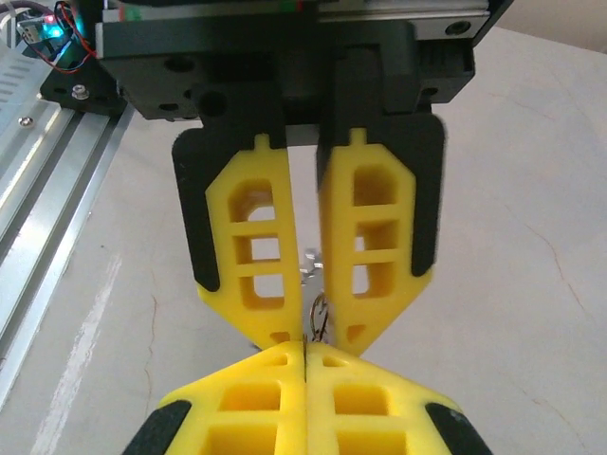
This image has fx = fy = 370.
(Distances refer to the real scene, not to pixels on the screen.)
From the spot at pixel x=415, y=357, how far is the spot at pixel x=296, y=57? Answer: Approx. 25 cm
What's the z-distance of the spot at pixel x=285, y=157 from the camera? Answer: Approx. 9 cm
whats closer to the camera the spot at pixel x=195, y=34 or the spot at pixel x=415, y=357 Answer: The spot at pixel x=195, y=34
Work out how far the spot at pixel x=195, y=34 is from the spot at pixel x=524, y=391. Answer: Approx. 32 cm
